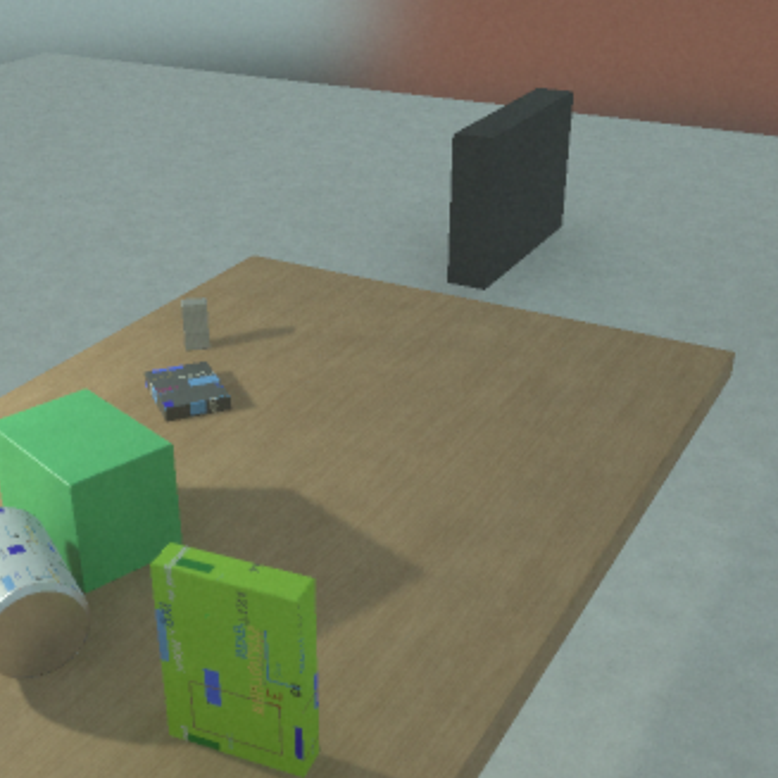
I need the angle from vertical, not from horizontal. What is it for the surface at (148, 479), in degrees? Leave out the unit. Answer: 0
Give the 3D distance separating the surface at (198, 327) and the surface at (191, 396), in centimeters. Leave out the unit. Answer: 13.5
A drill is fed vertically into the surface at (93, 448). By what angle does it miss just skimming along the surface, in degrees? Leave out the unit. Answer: 90
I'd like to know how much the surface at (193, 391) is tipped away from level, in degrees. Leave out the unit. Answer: 2
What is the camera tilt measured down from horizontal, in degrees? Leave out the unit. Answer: 27
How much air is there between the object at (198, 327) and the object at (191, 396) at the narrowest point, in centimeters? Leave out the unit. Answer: 5.9
